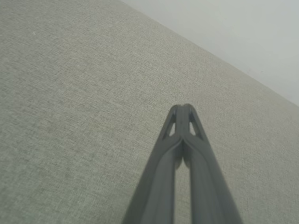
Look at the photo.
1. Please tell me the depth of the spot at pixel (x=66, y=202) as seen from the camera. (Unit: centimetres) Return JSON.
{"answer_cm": 16.6}
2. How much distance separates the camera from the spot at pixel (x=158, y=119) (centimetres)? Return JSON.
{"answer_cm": 23.6}
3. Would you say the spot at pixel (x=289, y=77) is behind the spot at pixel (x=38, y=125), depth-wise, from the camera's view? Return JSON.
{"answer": true}
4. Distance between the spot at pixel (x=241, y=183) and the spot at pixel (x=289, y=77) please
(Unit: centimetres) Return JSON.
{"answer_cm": 57.8}
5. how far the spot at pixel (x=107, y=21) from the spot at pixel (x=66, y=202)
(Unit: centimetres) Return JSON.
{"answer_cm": 28.0}
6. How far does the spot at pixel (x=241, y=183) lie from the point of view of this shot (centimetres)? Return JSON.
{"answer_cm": 22.0}
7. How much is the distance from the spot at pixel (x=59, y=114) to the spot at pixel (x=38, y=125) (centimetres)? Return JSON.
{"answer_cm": 1.9}
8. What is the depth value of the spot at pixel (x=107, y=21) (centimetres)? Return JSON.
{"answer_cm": 33.5}
